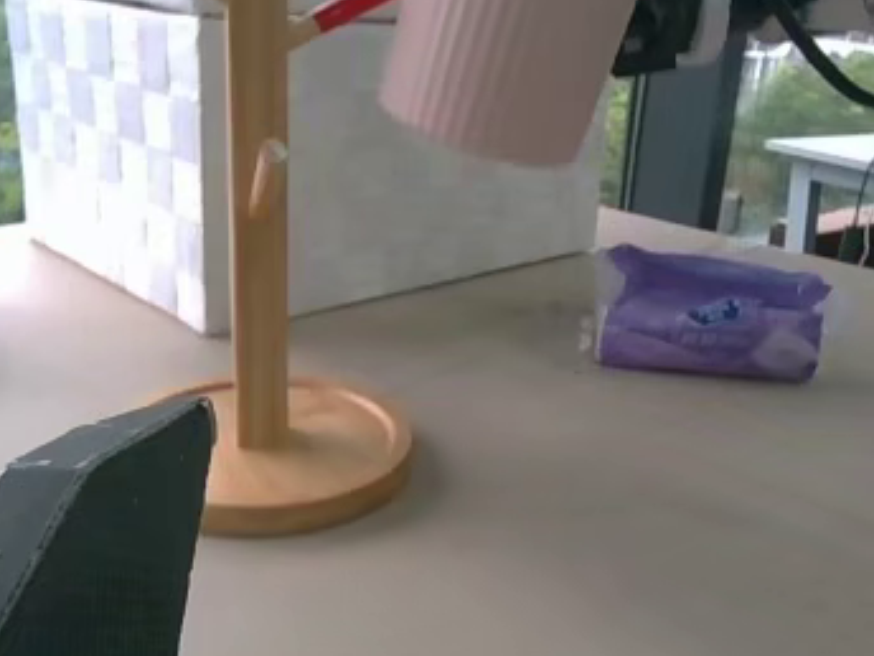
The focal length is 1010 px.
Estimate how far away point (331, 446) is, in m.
0.403
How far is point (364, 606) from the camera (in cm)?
32.3
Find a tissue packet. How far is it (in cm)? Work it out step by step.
Pixel: (672, 314)
Edge pixels: (597, 304), (822, 322)
Size in pixels = √((822 − 597)² + (322 − 304)²) = 226 px
Actual size ≈ 11.5 cm
Depth = focal length × actual size ÷ size in pixels = 1010 × 11.5 ÷ 226 = 51.4 cm
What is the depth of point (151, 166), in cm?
52.5
